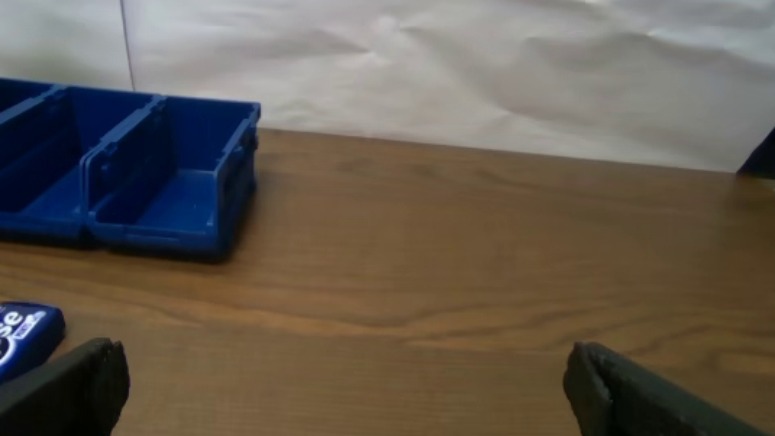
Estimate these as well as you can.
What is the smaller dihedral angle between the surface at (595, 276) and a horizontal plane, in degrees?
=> about 0°
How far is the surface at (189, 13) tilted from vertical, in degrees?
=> about 1°
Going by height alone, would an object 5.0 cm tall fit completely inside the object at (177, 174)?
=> yes
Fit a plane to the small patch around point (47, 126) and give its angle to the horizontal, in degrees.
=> about 88°
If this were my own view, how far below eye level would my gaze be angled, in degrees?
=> about 33°
